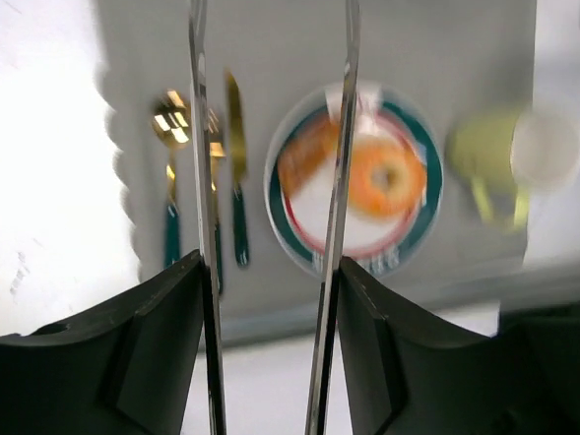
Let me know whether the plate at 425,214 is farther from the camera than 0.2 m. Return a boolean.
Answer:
true
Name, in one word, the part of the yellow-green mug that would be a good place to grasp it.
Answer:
Handle
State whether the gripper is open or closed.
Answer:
The gripper is open, with a clear gap between its two fingers.
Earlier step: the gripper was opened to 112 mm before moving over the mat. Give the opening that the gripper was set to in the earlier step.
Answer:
112 mm
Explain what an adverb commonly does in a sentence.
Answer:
An adverb commonly modifies a verb, an adjective or another adverb.
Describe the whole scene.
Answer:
A gripper with two thin metallic fingers is above a grey mat on a white surface. On the mat are a round plate holding a ring-shaped item and another brownish item, some gold cutlery with dark teal handles, and a yellow-green mug. The view is somewhat blurry.
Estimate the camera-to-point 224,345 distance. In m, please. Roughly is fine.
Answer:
Close to 0.42 m.
